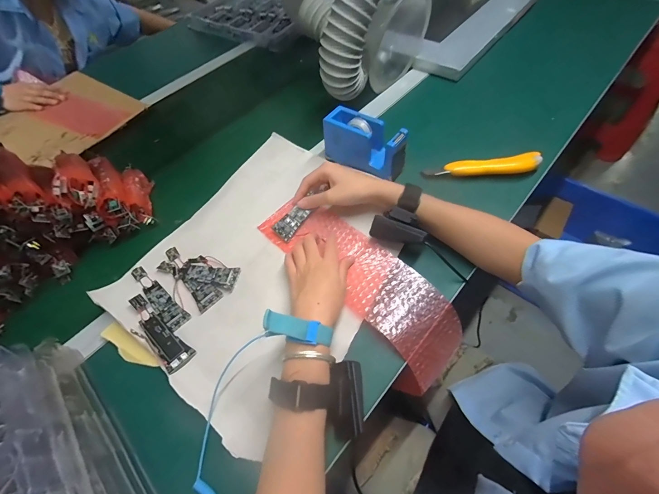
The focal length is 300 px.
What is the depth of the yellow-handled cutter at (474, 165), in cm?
47.1
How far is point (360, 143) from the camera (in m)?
0.460
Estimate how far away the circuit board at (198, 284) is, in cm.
41.8
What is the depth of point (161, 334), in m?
0.365
